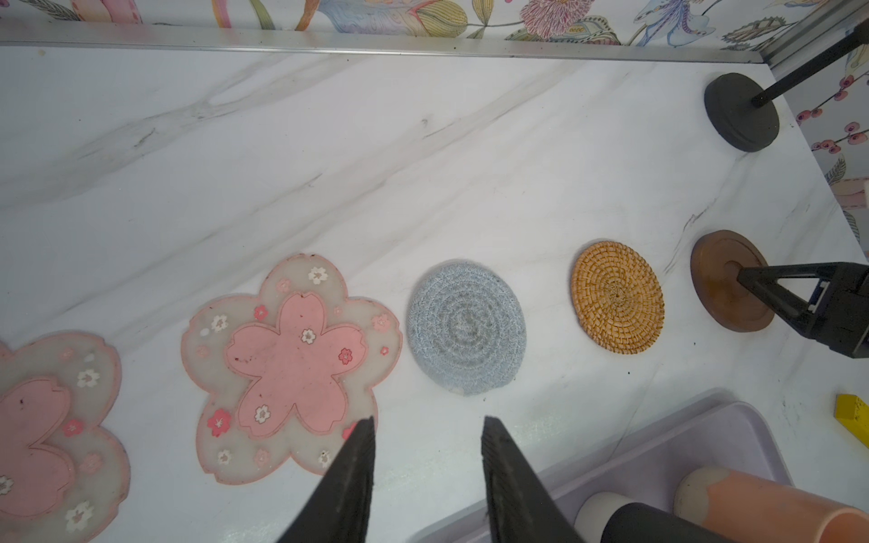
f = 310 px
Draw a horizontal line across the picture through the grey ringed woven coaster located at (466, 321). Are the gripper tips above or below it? In the picture, the gripper tips are below the grey ringed woven coaster located at (466, 321).
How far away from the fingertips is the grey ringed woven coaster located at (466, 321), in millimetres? It's 170 mm.
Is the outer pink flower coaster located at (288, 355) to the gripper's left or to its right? Left, that's it.
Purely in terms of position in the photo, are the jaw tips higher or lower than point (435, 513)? In the photo, the jaw tips appear higher than point (435, 513).
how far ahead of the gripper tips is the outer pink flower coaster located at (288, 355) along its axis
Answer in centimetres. 11.3 cm or so.
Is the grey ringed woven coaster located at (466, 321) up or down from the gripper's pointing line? In the end effector's frame, pointing straight at the grey ringed woven coaster located at (466, 321) requires the gripper to move down.
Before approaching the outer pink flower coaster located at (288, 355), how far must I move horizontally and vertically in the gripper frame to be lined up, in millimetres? Move the gripper 107 mm left and 72 mm down.
